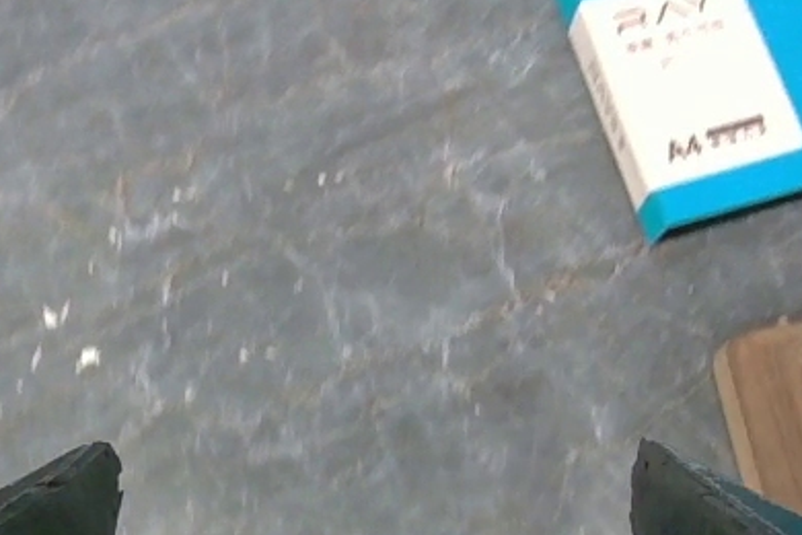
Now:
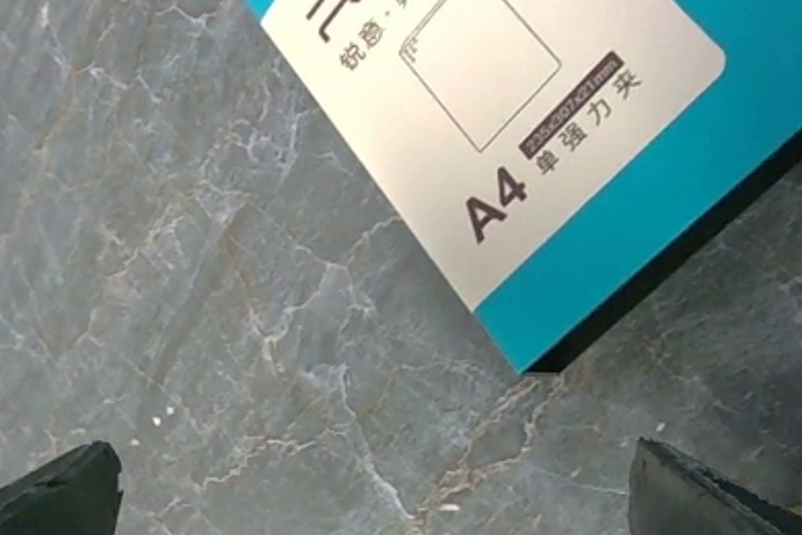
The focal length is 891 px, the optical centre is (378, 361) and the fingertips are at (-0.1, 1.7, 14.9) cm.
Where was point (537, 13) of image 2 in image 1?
[733, 82]
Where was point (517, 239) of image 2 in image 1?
[686, 170]
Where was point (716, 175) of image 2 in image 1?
[785, 183]
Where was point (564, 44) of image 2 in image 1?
[741, 101]
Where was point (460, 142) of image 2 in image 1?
[678, 113]
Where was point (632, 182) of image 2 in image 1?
[747, 172]
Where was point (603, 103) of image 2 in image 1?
[749, 132]
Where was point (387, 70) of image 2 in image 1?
[648, 64]
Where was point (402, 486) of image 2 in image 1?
[519, 275]
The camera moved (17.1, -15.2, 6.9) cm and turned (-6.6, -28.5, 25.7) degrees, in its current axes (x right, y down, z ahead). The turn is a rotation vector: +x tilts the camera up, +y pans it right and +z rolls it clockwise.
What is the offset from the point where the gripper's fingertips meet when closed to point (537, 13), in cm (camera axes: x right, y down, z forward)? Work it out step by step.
Match in image 1: (733, 82)
Lens distortion: small
Without the rotation = (733, 82) rotated by (6.6, 28.5, -25.7) degrees = (1174, -487)
Shift in x = 1174 − 537 = 637 px
Pixels from centre = 1174 − 378 = 796 px
Depth = (focal length × move right − pixels from centre × move ahead) / shift = (891 × 17.1 − 796 × 6.9) / 637 = (15236.1 − 5492.4) / 637 = 9743.7 / 637 = 15.3 cm
Right of the camera = (x − centre x) × depth / focal length = (537 − 378) × 15.3 / 891 = 2.7 cm
Down from the camera = (y − centre y) × depth / focal length = (13 − 361) × 15.3 / 891 = -6.0 cm
Offset = (right, down, depth) − fingertips = (2.7, -6.0, 15.3) − (-0.1, 1.7, 14.9) = (2.8, -7.7, 0.4) cm
Between the fingers? no
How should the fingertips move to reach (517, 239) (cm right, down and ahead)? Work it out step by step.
Match in image 1: (686, 170)
Lens distortion: small
Without the rotation = (686, 170) rotated by (6.6, 28.5, -25.7) degrees = (1148, -319)
Shift in x = 1148 − 517 = 631 px
Pixels from centre = 1148 − 378 = 770 px
Depth = (focal length × move right − pixels from centre × move ahead) / shift = (891 × 17.1 − 770 × 6.9) / 631 = (15236.1 − 5313) / 631 = 9923.1 / 631 = 15.7 cm
Right of the camera = (x − centre x) × depth / focal length = (517 − 378) × 15.7 / 891 = 2.4 cm
Down from the camera = (y − centre y) × depth / focal length = (239 − 361) × 15.7 / 891 = -2.1 cm
Offset = (right, down, depth) − fingertips = (2.4, -2.1, 15.7) − (-0.1, 1.7, 14.9) = (2.5, -3.8, 0.8) cm
Between the fingers? no
